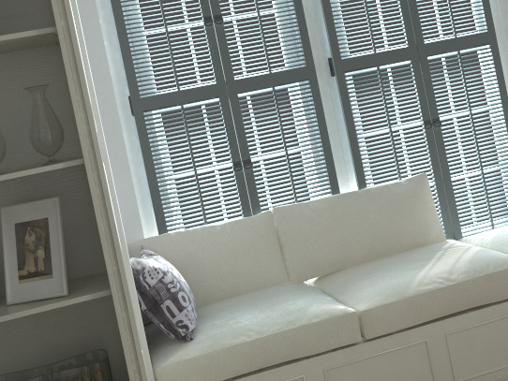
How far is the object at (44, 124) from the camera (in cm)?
266.9
